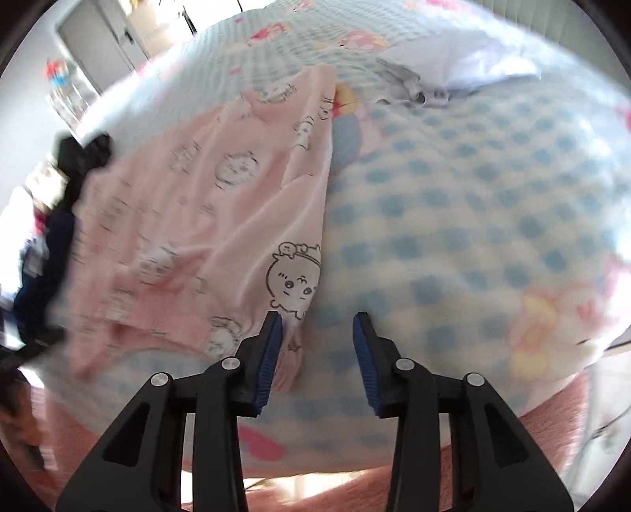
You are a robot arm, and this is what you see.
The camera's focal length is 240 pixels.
Input: Estimate the distance between the camera and pixel column 234, row 269. (Unit: cm)
Output: 15.8
Input: Give the depth of pixel column 383, row 166 relative to the camera. (Unit: cm)
Output: 17.2
Input: How far does the camera sit from pixel column 319, row 357 (cm)?
Output: 13.5
Input: Farther one, pixel column 479, row 316 or pixel column 374, row 152?
Output: pixel column 374, row 152
